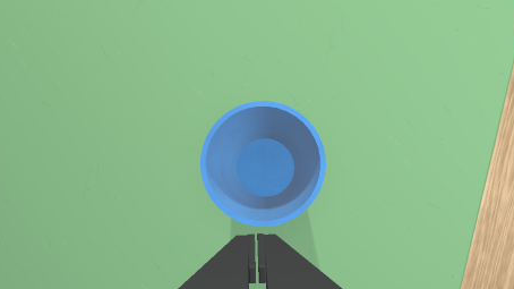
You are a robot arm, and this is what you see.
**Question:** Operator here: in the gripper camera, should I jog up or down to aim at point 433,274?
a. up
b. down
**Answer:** b. down

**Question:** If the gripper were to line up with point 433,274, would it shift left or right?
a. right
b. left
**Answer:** a. right

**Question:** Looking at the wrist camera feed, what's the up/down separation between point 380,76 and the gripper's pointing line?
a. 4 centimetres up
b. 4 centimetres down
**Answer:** a. 4 centimetres up

